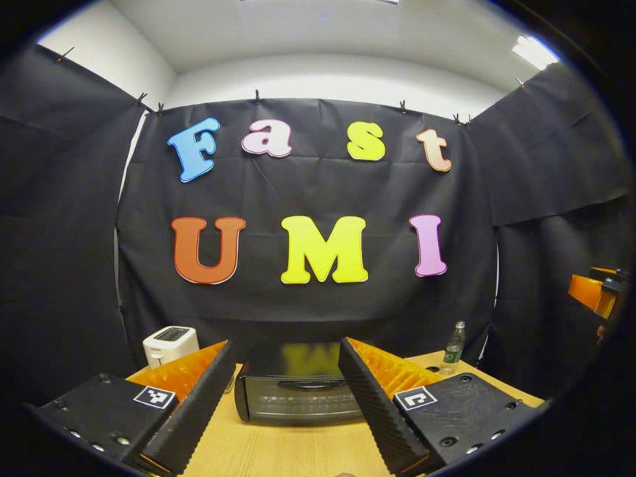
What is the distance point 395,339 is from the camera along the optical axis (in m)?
0.817

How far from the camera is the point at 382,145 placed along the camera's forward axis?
39.60 inches

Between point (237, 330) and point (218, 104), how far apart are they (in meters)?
1.189

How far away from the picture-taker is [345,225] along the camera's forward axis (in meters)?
0.894

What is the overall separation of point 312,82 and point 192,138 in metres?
0.895

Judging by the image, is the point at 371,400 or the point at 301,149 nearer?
the point at 371,400

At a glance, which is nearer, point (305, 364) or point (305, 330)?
point (305, 364)

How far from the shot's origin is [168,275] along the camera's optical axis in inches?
29.62

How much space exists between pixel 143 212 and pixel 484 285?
4.930 feet

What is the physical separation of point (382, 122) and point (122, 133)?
127.7cm

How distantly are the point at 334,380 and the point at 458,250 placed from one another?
0.842 m

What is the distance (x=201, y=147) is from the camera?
865 mm

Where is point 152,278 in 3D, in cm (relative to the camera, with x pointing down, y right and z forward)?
(17.8, -63.7, 72.6)

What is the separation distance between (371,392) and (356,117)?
1.231 m

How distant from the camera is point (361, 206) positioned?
0.934 metres

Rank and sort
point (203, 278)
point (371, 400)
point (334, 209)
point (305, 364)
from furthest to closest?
1. point (334, 209)
2. point (203, 278)
3. point (305, 364)
4. point (371, 400)

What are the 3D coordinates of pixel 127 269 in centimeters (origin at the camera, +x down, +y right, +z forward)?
(14.2, -76.5, 70.6)

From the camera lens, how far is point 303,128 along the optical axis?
96.3 cm

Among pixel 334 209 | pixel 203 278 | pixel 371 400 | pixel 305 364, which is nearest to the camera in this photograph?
pixel 371 400

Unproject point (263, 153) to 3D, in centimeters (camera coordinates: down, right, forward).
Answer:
(-41.4, -22.5, 91.2)

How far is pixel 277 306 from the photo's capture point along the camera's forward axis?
2.618 feet

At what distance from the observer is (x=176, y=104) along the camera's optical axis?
97.2cm
